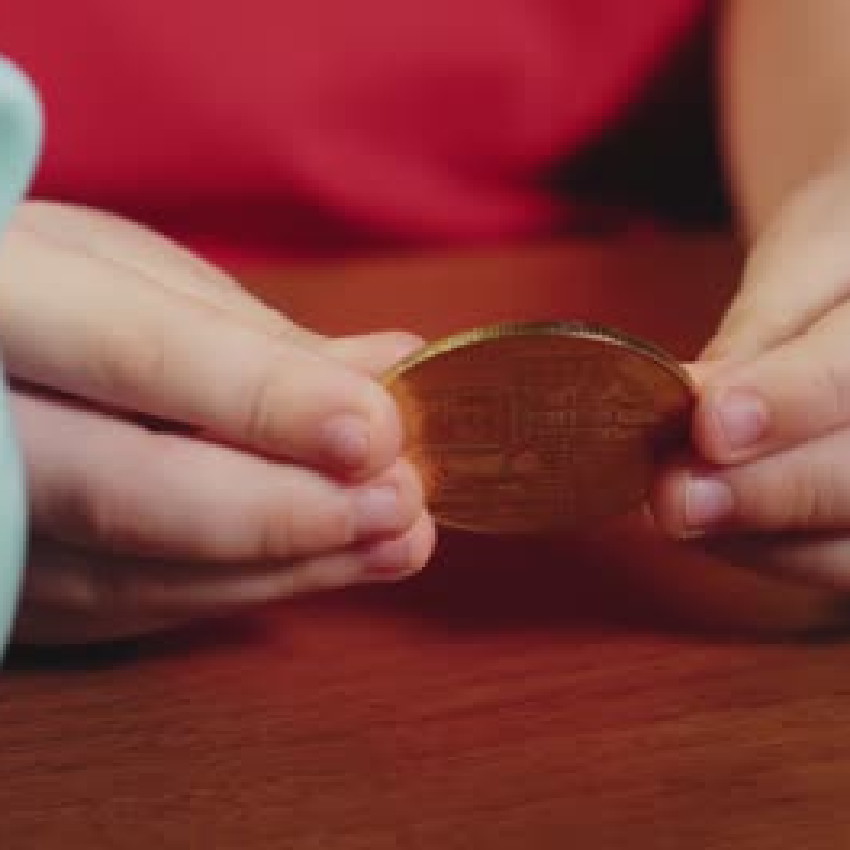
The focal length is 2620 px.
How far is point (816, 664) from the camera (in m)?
0.354
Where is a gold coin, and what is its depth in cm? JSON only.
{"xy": [539, 423], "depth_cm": 34.2}
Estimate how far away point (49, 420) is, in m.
0.341
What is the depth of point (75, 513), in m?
0.340
